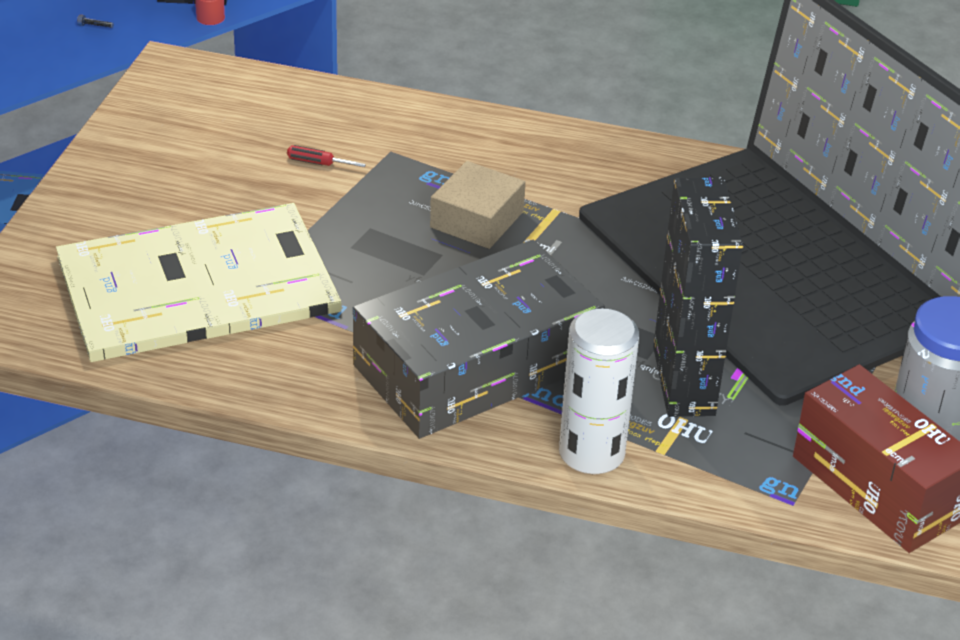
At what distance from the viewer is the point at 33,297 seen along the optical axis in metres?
1.65

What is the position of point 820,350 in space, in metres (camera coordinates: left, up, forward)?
(-0.290, -0.026, 1.614)

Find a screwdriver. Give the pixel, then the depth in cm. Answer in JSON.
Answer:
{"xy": [316, 156], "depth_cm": 180.8}

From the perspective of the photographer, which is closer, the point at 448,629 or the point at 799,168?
the point at 799,168

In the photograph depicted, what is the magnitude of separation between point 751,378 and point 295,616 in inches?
42.45

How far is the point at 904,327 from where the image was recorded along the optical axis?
1642mm

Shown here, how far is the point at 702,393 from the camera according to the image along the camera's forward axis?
1.54 meters

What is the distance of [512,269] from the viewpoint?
5.244 feet

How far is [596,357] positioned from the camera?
4.668 ft

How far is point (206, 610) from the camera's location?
250.3cm

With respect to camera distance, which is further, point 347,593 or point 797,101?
point 347,593

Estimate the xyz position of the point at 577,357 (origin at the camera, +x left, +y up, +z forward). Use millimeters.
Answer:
(-74, -28, 1434)

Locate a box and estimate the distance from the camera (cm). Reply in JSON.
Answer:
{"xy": [696, 296], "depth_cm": 147.8}

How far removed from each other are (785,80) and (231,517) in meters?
1.18

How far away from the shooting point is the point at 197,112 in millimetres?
1877

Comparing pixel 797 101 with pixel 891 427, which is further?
pixel 797 101

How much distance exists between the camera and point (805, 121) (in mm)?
1762

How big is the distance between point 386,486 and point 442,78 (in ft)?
3.51

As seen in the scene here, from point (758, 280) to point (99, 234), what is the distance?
59.6cm
